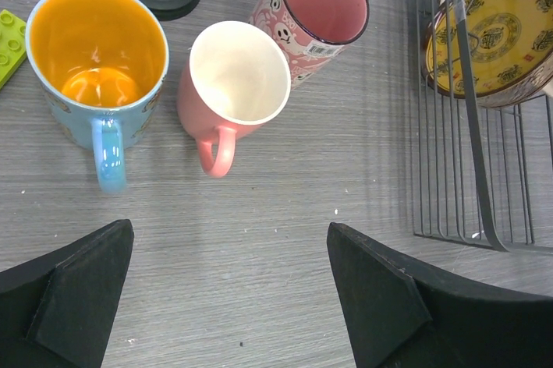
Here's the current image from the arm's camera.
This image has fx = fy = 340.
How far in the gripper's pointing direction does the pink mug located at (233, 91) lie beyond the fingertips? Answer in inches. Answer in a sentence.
In the gripper's forward direction, the gap from the tips to the pink mug located at (233, 91) measures 8.1 inches.
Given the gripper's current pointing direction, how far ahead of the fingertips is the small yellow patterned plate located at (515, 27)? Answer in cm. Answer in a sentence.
Ignoring sideways offset, the small yellow patterned plate located at (515, 27) is ahead of the fingertips along the tool axis by 28.9 centimeters.
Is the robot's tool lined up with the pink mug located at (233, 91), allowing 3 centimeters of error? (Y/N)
N.
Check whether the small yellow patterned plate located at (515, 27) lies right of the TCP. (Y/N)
Y.
